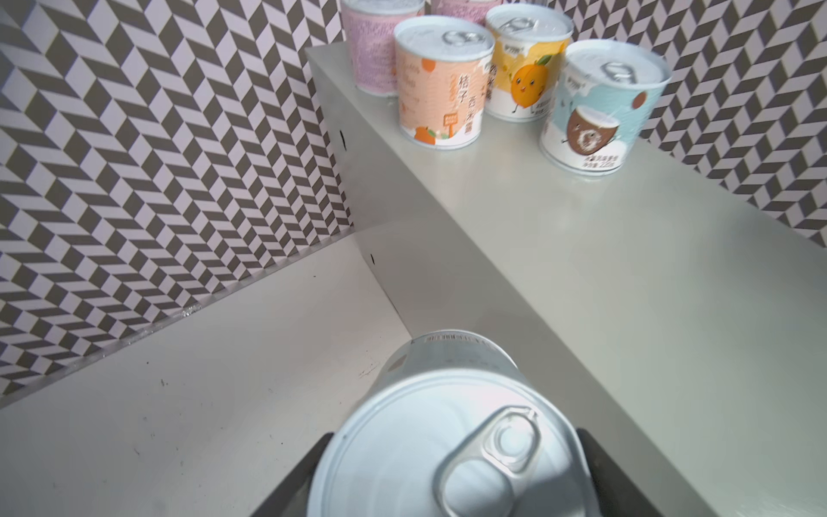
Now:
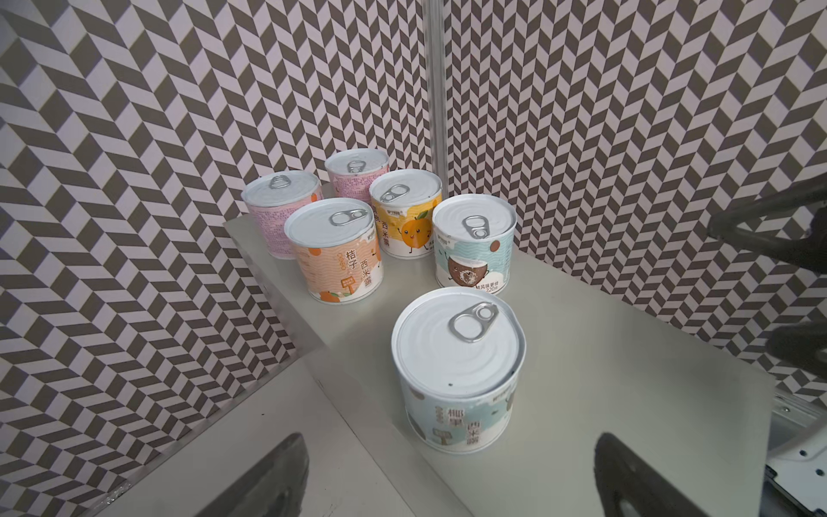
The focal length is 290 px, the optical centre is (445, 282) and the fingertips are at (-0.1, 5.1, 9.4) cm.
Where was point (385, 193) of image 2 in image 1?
[504, 25]
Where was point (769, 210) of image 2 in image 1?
out of view
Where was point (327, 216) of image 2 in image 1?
[439, 33]
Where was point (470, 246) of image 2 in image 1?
[610, 93]
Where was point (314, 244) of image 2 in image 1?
[429, 55]
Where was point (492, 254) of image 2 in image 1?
[630, 113]
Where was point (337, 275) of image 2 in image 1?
[442, 106]
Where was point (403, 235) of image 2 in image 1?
[514, 85]
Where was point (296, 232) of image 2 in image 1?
[407, 41]
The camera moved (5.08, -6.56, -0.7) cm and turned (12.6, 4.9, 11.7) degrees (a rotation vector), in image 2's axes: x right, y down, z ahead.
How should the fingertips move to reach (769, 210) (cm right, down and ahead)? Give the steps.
In image 1: out of view, so can't triangulate
Depth ≈ 17.9 cm
Right of the camera = (x − centre x) × depth ÷ focal length = (769 − 445) × 17.9 ÷ 290 = 20.0 cm
Down from the camera = (y − centre y) × depth ÷ focal length = (210 − 282) × 17.9 ÷ 290 = -4.4 cm
Offset = (right, down, depth) − fingertips = (20.0, -4.4, 17.9) − (-0.1, 5.1, 9.4) = (20.1, -9.5, 8.5) cm
Would closing now pinch that exact spot? no
